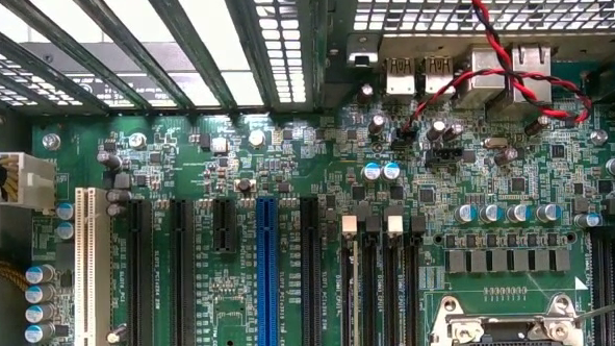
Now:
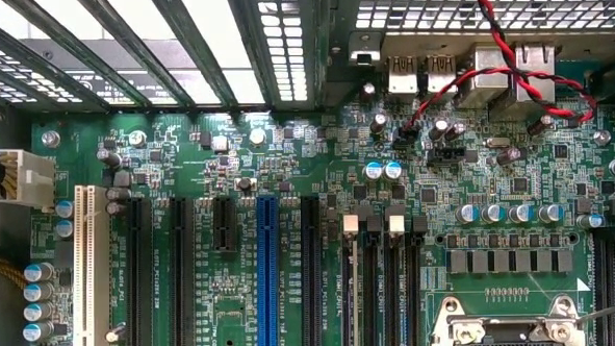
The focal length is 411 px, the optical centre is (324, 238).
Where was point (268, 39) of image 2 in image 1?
[267, 41]
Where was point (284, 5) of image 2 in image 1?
[282, 9]
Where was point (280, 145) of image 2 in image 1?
[279, 146]
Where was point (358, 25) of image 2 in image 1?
[356, 27]
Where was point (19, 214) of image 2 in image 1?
[20, 216]
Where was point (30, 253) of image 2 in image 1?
[31, 255]
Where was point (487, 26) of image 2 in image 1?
[483, 28]
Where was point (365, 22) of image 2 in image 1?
[363, 24]
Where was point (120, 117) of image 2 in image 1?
[120, 119]
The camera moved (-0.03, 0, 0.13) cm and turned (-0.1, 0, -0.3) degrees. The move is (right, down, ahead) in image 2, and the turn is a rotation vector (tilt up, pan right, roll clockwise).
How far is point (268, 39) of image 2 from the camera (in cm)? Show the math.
In image 1: (267, 41)
Lens distortion: small
Without the rotation = (267, 41) rotated by (0.1, 0, 0.3) degrees = (268, 40)
Disparity in y = 40 - 39 = 1 px, too small to triangulate
Estimated depth ~ 13.1 cm
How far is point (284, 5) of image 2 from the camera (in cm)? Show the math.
In image 1: (282, 9)
Lens distortion: small
Without the rotation = (282, 9) rotated by (0.1, 0, 0.3) degrees = (283, 8)
Disparity in y = 8 - 5 = 3 px, too small to triangulate
Estimated depth ~ 11.4 cm
